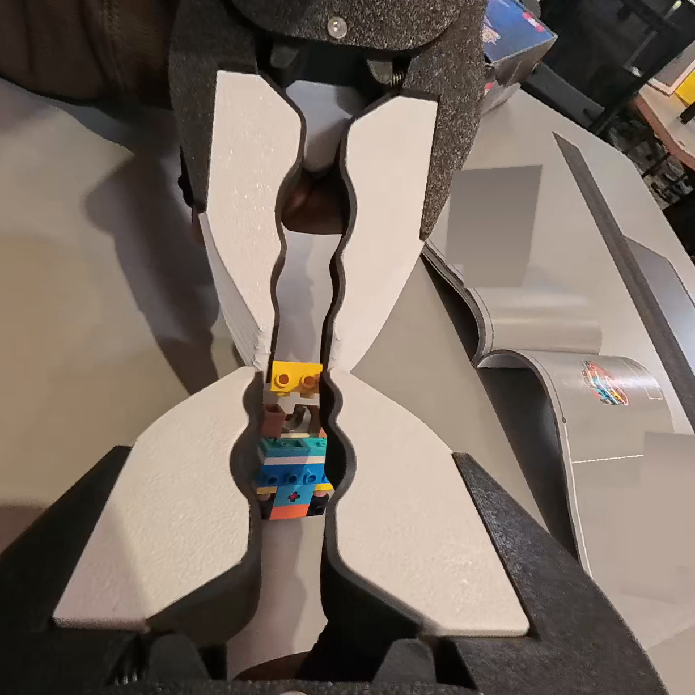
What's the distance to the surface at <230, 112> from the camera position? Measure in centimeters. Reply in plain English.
Seen from the camera, the surface at <230, 112> lies at a depth of 14.1cm.
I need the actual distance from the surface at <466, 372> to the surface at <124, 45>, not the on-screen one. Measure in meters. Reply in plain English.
A straight line from the surface at <466, 372> to the surface at <124, 45> would be 0.254m long.
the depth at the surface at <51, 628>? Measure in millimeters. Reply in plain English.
The z-distance from the camera to the surface at <51, 628> is 53mm.
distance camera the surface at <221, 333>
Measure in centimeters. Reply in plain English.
The z-distance from the camera to the surface at <221, 333> is 21.6cm.
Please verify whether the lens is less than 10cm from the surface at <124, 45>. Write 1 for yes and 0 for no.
0
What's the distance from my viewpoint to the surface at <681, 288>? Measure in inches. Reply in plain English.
Measured from the camera, the surface at <681, 288> is 23.2in away.
